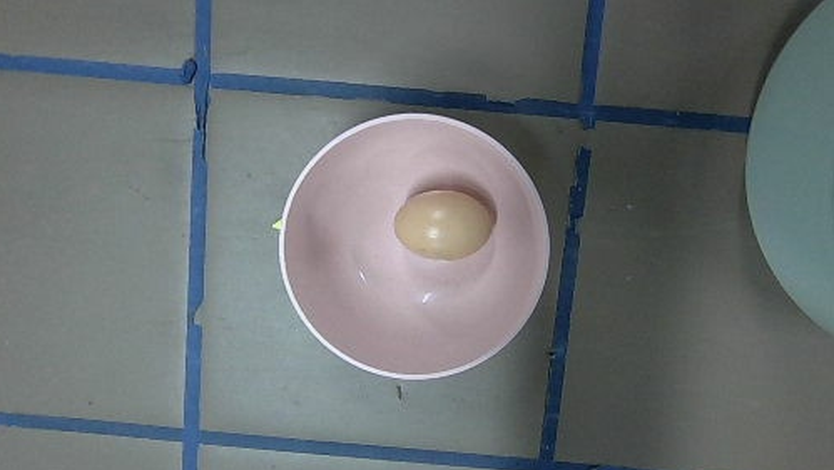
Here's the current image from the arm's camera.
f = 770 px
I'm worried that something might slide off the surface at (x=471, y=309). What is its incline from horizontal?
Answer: 64°
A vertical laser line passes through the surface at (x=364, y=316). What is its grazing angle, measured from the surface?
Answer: 20°
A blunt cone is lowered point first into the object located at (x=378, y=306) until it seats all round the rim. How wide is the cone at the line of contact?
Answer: 13.9 cm
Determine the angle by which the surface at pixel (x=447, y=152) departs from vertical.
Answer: 36°
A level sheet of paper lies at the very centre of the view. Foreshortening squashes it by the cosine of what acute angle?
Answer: 12°
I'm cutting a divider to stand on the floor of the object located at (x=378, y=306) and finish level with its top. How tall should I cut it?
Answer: 6.4 cm
